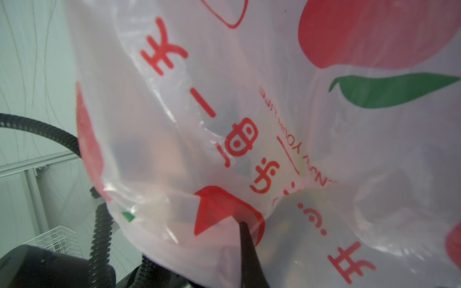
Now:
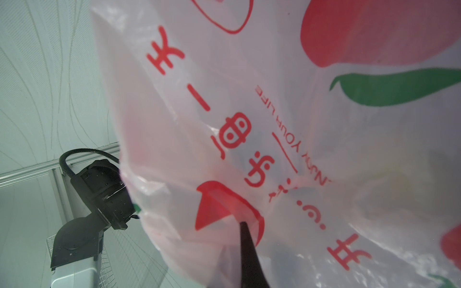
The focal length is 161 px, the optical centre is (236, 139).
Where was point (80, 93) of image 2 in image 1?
[58, 86]
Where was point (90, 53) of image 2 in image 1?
[69, 43]
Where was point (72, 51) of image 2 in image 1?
[48, 38]
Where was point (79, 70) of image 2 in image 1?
[56, 61]
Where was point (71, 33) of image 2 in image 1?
[47, 17]
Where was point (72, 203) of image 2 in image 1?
[47, 207]
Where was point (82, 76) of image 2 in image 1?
[60, 68]
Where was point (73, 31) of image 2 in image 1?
[49, 16]
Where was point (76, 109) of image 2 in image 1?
[54, 104]
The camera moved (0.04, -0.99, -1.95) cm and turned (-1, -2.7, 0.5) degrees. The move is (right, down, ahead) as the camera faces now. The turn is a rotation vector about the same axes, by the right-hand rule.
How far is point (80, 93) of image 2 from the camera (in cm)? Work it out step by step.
Match in image 1: (58, 86)
Lens distortion: small
Corrected for the turn = (58, 86) rotated by (1, 2.7, -0.5) degrees = (73, 87)
Disparity in x = 73 - 80 = -7 px, too small to triangulate
Depth ~ 46.3 cm
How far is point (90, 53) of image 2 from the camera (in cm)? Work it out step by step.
Match in image 1: (69, 43)
Lens distortion: small, but non-square pixels can throw off triangulation
Depth ~ 41.0 cm
